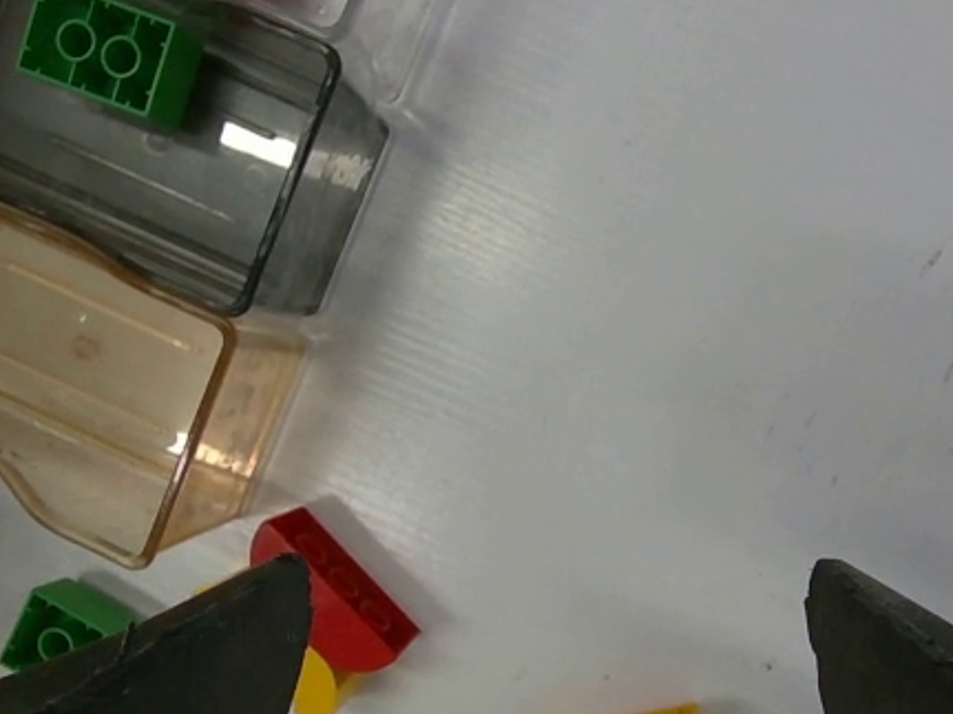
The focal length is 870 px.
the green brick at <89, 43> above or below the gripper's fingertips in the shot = above
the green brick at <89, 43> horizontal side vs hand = left
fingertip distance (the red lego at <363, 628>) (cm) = 16
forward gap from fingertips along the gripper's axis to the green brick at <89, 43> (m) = 0.21
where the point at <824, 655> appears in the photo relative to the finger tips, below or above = below
